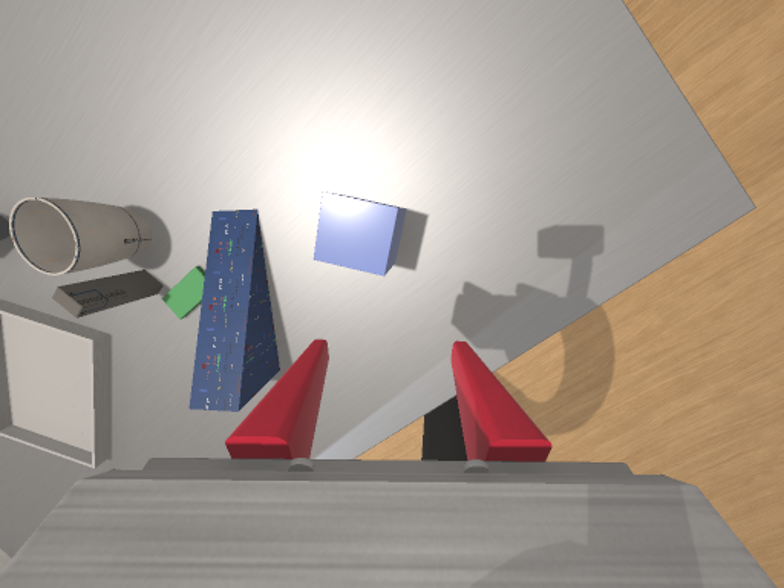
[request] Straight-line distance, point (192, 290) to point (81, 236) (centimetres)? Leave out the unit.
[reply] 9.7
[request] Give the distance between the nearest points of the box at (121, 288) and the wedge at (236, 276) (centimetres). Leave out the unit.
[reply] 7.4
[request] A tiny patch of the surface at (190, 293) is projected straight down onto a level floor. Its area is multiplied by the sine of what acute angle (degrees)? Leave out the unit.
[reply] 90
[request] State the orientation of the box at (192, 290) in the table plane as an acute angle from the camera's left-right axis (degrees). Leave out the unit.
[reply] 38
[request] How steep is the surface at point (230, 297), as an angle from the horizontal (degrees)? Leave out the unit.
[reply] 24
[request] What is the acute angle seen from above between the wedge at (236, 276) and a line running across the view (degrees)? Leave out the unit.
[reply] 88
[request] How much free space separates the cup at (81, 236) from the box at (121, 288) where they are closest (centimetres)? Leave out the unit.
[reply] 0.9
